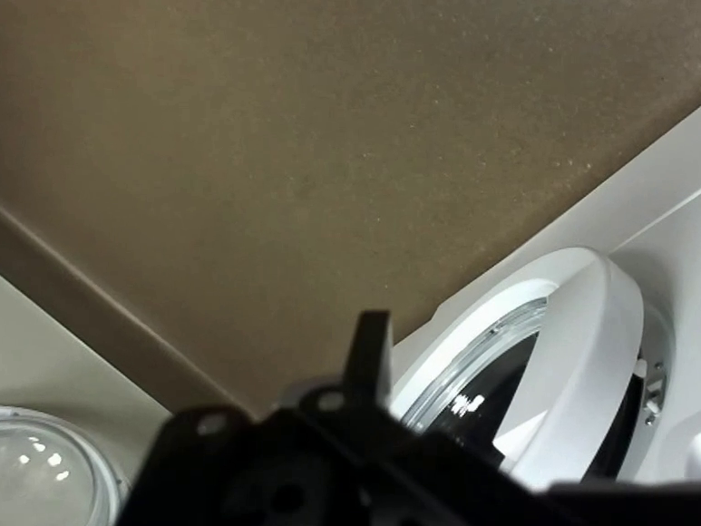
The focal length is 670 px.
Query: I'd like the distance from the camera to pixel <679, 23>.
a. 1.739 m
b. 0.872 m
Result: b.
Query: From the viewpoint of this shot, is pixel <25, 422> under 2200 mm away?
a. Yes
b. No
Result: a.
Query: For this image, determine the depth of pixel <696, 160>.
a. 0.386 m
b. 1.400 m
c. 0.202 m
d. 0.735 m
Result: d.
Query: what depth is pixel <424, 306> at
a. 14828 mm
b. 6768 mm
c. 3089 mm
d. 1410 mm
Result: d.
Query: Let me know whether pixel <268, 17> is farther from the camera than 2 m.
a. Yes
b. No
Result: b.
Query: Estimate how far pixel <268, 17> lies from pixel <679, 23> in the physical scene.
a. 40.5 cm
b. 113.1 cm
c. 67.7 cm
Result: c.
